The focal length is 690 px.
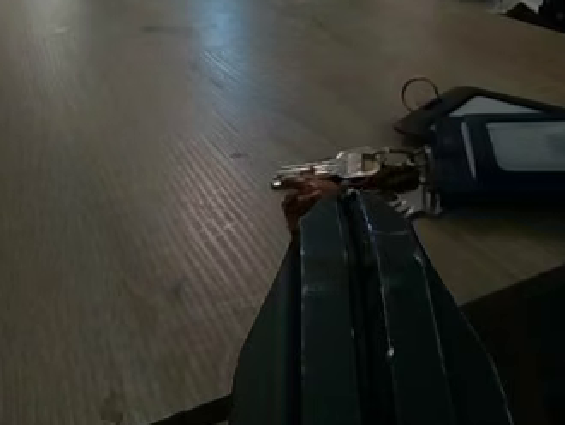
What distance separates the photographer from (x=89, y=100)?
0.45 metres

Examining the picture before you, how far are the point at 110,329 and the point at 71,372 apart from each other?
0.070 ft

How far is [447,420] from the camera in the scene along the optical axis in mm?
67

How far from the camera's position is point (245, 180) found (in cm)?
32.8

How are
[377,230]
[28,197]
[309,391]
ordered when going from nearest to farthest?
[309,391], [377,230], [28,197]

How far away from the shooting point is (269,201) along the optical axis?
1.016 feet

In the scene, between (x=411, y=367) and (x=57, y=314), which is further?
(x=57, y=314)

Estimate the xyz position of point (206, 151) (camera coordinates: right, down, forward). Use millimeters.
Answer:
(-41, -33, 363)

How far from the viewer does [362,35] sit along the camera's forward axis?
1.707 feet

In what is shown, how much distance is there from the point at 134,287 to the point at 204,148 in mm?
120

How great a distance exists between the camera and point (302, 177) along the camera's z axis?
319mm

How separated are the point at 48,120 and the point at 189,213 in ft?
0.56

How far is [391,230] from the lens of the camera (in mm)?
90

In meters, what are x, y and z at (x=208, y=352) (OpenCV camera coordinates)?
(-0.025, 0.045, 0.231)

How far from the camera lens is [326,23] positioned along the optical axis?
1.833 feet

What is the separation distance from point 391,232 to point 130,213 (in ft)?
0.79

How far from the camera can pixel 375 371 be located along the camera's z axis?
0.234 feet

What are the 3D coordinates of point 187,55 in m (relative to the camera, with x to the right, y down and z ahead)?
(-0.075, -0.122, 0.522)

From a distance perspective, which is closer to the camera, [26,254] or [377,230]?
[377,230]

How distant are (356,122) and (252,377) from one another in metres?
0.31

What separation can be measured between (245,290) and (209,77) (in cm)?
24.9

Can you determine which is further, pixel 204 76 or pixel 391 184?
pixel 204 76

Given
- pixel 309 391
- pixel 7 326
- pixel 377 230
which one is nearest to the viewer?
pixel 309 391
